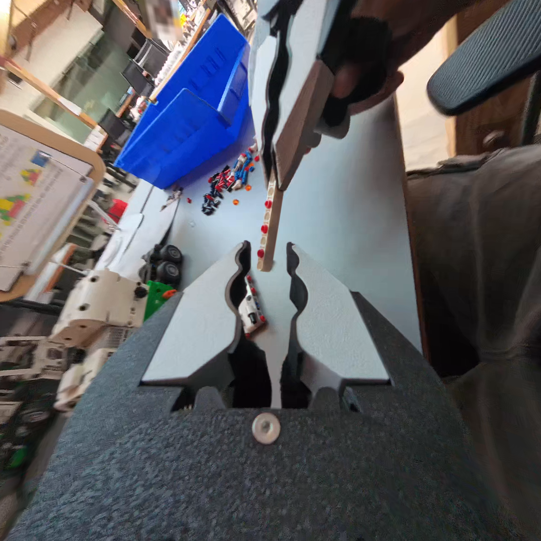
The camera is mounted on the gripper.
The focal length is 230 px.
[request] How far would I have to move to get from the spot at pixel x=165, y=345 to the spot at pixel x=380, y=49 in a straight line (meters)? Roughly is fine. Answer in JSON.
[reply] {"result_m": 0.19}
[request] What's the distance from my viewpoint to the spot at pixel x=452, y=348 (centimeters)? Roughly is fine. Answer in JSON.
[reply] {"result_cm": 28}
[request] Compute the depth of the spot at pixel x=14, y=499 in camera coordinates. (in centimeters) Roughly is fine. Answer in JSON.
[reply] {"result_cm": 32}
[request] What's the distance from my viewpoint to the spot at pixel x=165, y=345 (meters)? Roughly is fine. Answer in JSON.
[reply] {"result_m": 0.07}
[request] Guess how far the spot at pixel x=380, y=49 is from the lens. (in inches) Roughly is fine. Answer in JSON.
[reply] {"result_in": 5}
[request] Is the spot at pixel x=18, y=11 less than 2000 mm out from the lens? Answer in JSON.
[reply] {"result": false}
